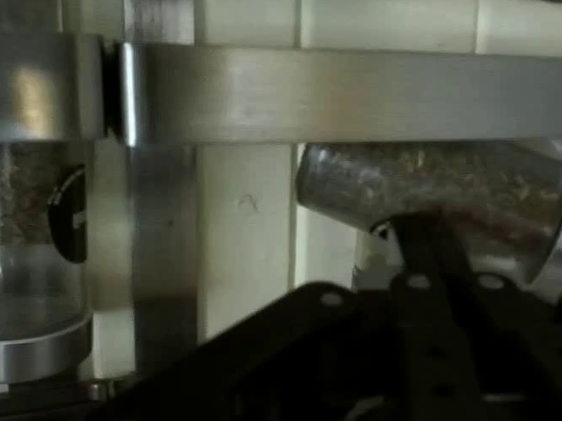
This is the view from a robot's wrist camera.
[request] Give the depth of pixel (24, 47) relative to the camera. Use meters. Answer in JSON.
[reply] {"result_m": 0.136}
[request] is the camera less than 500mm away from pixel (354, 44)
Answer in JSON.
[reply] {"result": true}
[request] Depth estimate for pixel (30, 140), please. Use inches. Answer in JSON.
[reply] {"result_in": 5.5}
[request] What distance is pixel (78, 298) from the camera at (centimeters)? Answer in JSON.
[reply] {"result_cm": 20.0}
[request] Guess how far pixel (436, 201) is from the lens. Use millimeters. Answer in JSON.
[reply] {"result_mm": 175}
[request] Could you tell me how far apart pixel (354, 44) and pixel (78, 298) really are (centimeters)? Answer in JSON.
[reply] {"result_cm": 14.3}
